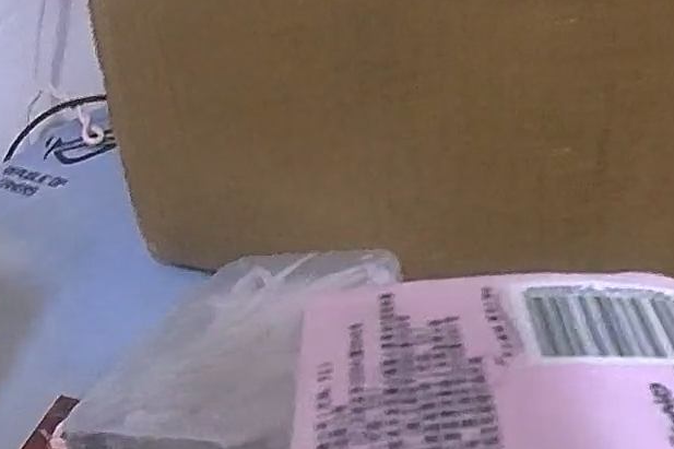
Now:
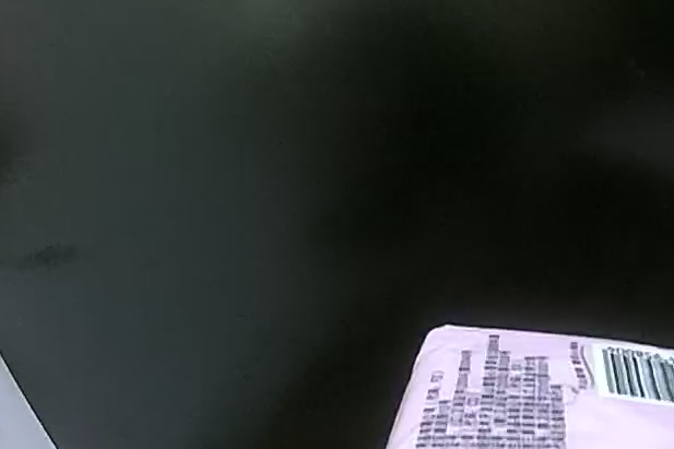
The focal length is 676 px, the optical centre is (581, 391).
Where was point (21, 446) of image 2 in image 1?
out of view
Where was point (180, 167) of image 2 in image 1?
out of view
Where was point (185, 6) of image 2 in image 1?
out of view
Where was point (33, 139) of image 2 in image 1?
out of view
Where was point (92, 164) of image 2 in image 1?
out of view
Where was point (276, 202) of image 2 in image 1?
out of view
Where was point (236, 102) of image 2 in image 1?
out of view
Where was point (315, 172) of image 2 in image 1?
out of view
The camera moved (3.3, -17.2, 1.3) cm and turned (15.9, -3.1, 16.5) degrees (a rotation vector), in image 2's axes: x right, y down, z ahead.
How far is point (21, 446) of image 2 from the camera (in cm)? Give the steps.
In image 1: out of view, so can't triangulate
Depth by eye ≈ 38.0 cm
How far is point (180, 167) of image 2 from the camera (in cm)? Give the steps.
In image 1: out of view, so can't triangulate
Depth by eye ≈ 19.3 cm
